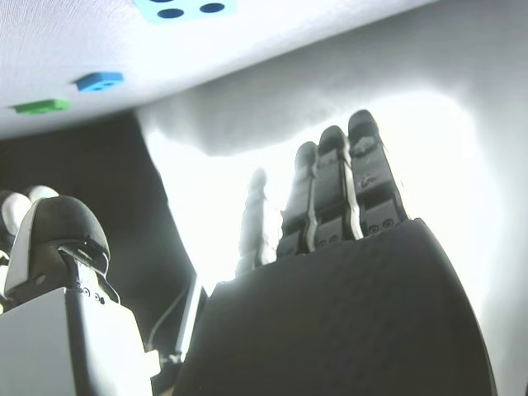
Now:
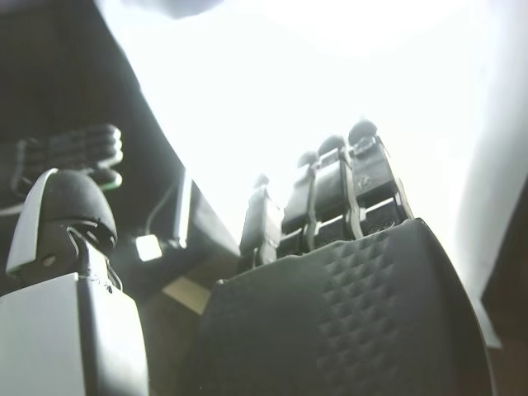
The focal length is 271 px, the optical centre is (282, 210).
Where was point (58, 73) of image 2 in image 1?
[97, 182]
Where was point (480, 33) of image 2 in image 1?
[478, 205]
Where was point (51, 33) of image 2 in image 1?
[99, 152]
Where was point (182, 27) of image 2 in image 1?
[214, 165]
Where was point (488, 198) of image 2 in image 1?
[507, 349]
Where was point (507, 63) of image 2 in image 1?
[507, 231]
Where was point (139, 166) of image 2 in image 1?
[154, 269]
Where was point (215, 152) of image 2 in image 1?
[229, 265]
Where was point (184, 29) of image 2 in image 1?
[215, 167]
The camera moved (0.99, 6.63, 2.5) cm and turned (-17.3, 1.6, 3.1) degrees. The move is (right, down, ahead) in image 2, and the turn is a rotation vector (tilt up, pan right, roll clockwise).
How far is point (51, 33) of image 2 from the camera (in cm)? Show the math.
Match in image 1: (99, 152)
Lens distortion: too large to triangulate
Depth by eye ≈ 54.1 cm
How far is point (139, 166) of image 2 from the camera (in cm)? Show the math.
Match in image 1: (154, 269)
Lens distortion: small
Without the rotation = (154, 269) rotated by (17.3, -1.6, -3.1) degrees = (149, 193)
Shift in y = 193 - 166 = 27 px
Pixels from centre = 193 - 210 = -17 px
Depth = (focal length · move down - pixels from centre · move ahead) / shift = (271 · 6.63 - (-17) · 2.5) / 27 = (1796.73 - (-42.5)) / 27 = 1839.23 / 27 = 68.1 cm
